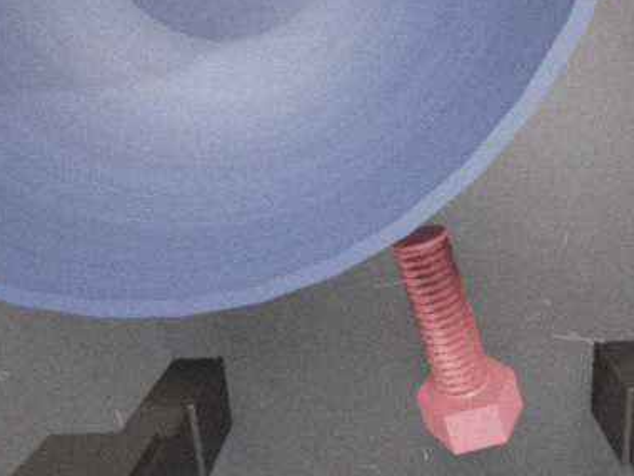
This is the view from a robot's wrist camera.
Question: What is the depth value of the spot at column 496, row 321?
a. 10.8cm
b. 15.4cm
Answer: b.

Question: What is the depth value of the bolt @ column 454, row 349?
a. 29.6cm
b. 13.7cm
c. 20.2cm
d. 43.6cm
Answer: b.

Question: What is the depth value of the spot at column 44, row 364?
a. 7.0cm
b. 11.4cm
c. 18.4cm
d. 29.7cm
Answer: c.

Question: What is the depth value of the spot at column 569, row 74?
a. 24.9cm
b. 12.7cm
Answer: b.

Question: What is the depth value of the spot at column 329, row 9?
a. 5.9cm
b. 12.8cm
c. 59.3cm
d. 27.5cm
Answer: b.

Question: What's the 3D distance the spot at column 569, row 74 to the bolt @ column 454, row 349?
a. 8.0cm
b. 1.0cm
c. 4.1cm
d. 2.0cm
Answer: a.

